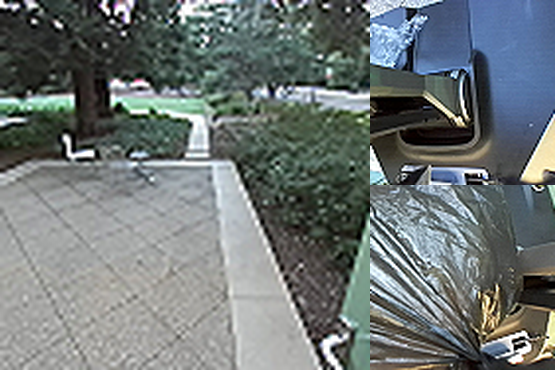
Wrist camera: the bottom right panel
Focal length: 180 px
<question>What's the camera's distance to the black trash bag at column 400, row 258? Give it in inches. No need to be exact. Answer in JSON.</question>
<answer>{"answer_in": 5}</answer>
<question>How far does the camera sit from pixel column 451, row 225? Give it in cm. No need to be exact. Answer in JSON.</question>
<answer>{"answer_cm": 14}</answer>
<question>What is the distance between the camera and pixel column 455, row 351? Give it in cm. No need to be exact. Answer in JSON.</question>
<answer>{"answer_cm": 12}</answer>
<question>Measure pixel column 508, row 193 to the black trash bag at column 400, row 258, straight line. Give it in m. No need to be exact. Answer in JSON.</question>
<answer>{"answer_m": 0.50}</answer>
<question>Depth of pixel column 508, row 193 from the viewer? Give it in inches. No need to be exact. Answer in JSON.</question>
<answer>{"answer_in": 21}</answer>
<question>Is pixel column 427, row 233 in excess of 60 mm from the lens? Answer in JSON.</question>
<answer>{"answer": true}</answer>
